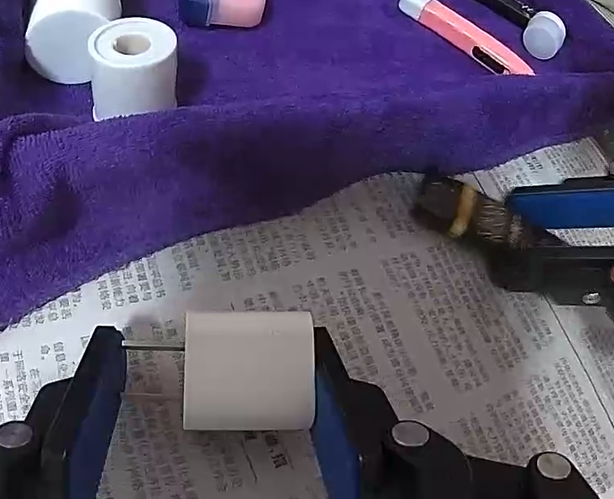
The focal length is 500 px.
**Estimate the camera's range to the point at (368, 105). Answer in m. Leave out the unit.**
0.145

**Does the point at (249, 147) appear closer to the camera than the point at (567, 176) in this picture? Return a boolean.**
True

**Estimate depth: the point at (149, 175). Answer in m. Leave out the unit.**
0.125

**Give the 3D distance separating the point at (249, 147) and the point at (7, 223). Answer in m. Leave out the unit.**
0.068

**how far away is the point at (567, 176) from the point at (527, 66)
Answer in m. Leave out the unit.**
0.059

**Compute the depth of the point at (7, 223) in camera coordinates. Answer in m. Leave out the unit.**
0.107

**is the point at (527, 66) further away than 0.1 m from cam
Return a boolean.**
True

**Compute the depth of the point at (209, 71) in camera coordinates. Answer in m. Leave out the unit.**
0.181

